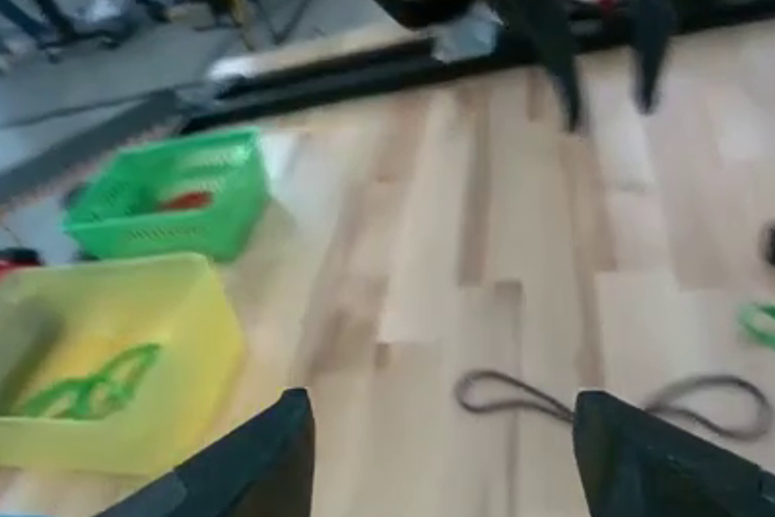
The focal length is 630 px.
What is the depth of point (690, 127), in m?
0.444
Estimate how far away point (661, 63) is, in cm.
22.7
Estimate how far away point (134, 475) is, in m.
0.366
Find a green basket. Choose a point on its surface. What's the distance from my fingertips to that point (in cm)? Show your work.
Where the fingertips would meet: pixel (448, 417), depth ≈ 11.0 cm
Green basket: pixel (119, 224), depth ≈ 47.6 cm
Ahead = object depth - fingertip depth = 47.6 - 11.0 = 36.6 cm
Right of the fingertips ≈ -21.5 cm
Down from the fingertips ≈ -8.2 cm
Straight-line distance = sqrt(ahead^2 + right^2 + down^2) = sqrt(36.6^2 + (-21.5)^2 + (-8.2)^2) = 43.2 cm
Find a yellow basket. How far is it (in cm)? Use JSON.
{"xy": [59, 317], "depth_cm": 46.8}
